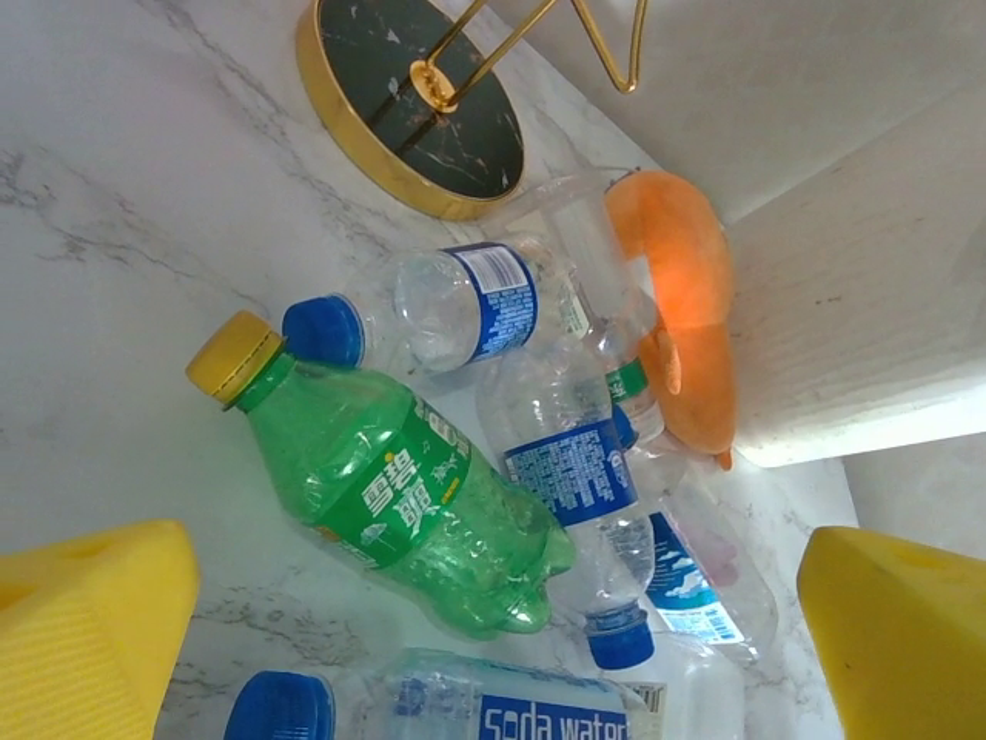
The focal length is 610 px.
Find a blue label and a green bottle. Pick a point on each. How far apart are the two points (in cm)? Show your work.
Blue label: at (573, 469), depth ~ 27.6 cm
Green bottle: at (367, 466), depth ~ 19.8 cm
Difference across the image ~ 8.0 cm
Depth difference = 27.6 - 19.8 = 7.8 cm
Straight-line distance = sqrt(difference across the image**2 + depth difference**2) = sqrt(8.0**2 + 7.8**2) = 11.2 cm
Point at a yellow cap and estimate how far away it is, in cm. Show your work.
Pixel: (244, 346)
Edge pixels: (202, 391), (264, 323)
Apparent size = sqrt((264 - 202)**2 + (391 - 323)**2) = 92 px
True size ~ 2.9 cm
Depth = focal length * true size / apparent size = 610 * 2.9 / 92 = 19.2 cm
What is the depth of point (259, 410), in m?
0.199
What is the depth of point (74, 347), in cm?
19.7
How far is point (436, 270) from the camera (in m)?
0.254
